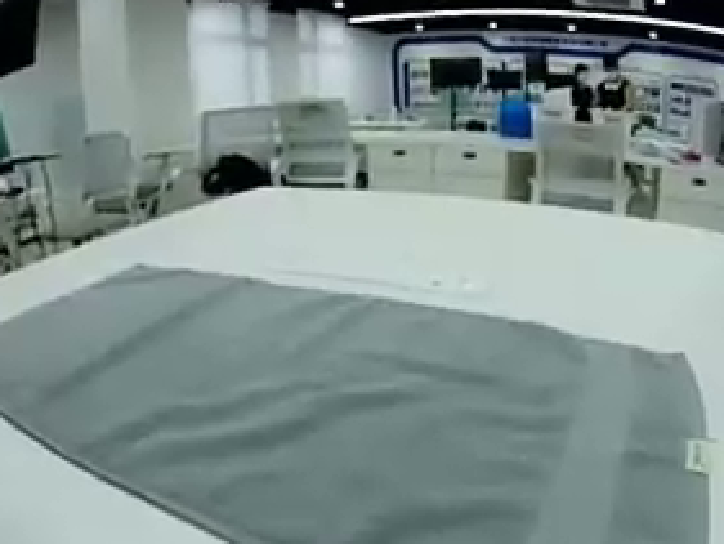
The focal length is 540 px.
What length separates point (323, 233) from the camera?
86.8cm

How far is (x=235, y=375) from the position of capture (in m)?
0.418

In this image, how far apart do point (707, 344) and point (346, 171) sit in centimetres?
271.9

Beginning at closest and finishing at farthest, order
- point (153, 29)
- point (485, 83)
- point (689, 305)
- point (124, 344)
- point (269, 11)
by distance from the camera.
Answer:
point (124, 344), point (689, 305), point (153, 29), point (485, 83), point (269, 11)

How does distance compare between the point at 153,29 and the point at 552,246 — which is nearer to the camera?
the point at 552,246

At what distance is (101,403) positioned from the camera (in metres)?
0.380

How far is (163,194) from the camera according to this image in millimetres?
3526

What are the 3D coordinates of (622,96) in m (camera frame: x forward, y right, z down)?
(5.198, 2.760, -1.969)

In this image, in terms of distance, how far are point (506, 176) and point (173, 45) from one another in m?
3.428

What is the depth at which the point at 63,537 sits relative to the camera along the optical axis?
240mm

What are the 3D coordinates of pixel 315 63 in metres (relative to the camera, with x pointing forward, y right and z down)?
(6.597, -0.557, -2.678)

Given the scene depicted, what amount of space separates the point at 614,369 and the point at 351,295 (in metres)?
0.287

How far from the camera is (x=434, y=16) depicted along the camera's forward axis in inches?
250.70

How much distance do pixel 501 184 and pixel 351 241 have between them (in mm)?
2108

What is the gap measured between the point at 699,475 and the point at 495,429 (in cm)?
14.1

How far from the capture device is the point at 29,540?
235 mm

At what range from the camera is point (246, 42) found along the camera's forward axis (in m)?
6.154

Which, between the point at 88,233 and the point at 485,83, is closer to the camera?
the point at 88,233

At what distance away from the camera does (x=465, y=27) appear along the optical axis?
20.700 ft

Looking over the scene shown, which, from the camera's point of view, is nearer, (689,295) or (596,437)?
(596,437)

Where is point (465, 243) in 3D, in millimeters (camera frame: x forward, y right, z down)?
(787, 149, -43)

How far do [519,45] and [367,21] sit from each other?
1916 millimetres

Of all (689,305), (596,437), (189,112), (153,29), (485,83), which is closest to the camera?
(596,437)
